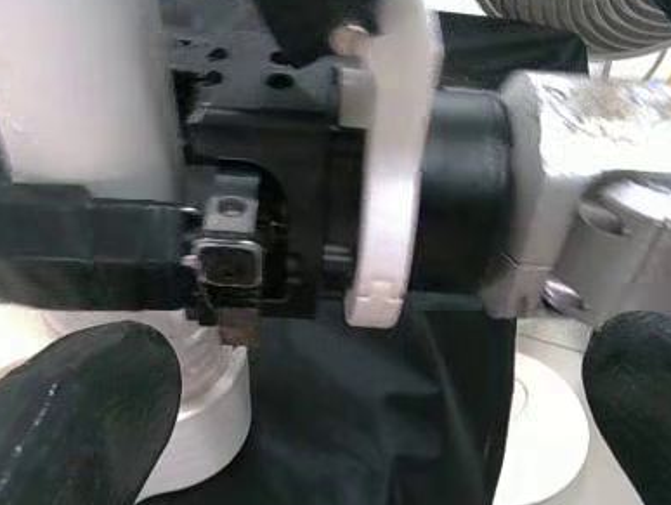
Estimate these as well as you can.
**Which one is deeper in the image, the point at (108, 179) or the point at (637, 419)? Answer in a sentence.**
Of the point at (637, 419) and the point at (108, 179), the more distant from the viewpoint is the point at (108, 179).

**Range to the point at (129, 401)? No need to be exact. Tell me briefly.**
The point at (129, 401) appears at a camera distance of 0.08m.

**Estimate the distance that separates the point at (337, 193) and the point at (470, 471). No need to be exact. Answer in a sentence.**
The distance of the point at (337, 193) from the point at (470, 471) is about 0.14m.

